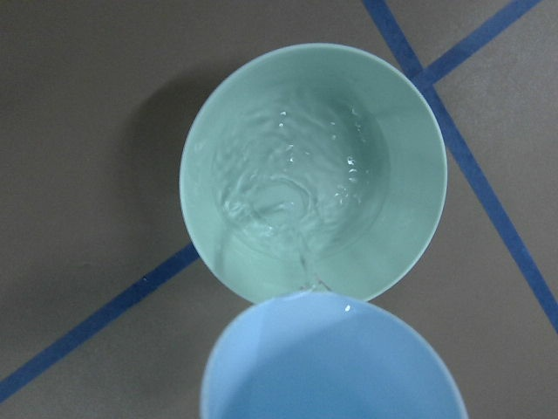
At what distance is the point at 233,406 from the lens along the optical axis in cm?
15.6

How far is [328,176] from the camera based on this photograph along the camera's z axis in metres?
0.217

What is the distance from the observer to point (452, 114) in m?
0.223

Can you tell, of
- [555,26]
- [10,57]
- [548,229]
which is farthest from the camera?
[548,229]

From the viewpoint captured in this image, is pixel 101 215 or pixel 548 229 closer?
pixel 101 215

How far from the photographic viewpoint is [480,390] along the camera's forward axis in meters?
0.261

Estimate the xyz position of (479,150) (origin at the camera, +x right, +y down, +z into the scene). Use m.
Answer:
(0.114, -0.033, 0.229)

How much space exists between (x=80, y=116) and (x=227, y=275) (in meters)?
0.109

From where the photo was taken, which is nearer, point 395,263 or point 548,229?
point 395,263

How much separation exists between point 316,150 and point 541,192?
0.140 m

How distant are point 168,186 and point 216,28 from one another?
83 mm

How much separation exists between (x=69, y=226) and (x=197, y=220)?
78 mm

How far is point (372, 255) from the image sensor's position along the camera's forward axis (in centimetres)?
20.8

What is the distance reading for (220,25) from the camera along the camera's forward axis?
0.200m

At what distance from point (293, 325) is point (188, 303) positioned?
8.9cm

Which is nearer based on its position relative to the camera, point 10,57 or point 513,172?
point 10,57

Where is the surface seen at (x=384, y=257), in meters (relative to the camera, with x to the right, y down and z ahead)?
(0.053, 0.025, 0.202)

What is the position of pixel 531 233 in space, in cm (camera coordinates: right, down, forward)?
(15.3, 1.5, 24.3)

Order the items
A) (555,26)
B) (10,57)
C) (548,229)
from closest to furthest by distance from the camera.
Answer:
1. (10,57)
2. (555,26)
3. (548,229)

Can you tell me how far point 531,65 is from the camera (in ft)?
0.728

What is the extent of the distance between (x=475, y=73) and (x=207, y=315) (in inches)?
7.88

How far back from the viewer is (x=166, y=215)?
0.708ft

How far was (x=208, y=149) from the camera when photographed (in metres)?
0.191
